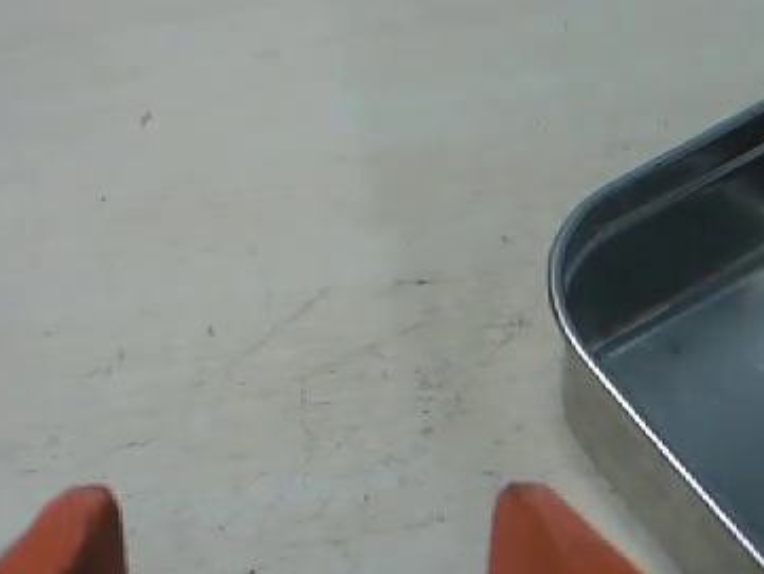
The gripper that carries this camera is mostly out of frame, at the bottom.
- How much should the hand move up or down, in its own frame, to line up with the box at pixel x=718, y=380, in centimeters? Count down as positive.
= 5.9
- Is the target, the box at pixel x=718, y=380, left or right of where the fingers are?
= right
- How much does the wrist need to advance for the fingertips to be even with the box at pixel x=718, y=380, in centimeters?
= 17.4
